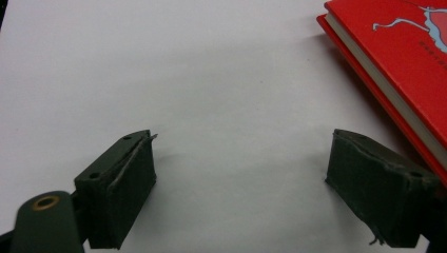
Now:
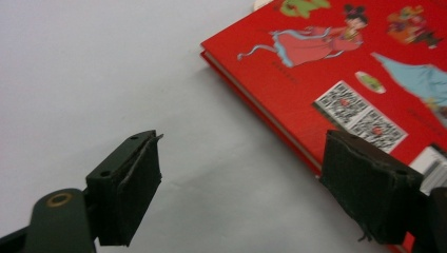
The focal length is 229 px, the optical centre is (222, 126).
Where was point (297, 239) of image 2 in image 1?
out of view
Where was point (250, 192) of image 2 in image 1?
hidden
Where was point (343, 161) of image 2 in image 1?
on the gripper
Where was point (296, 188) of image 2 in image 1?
hidden
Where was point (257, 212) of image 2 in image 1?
hidden
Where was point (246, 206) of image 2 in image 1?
hidden
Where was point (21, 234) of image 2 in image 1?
on the gripper
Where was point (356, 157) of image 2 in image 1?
on the gripper
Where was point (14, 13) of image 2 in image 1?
out of view
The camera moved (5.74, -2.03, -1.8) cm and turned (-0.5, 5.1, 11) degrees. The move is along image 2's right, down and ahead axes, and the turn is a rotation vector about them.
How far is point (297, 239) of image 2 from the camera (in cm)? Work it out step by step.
In image 1: out of view, so can't triangulate
Depth: about 13.4 cm
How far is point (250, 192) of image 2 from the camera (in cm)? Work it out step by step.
In image 1: hidden, so can't triangulate
Depth: about 14.3 cm
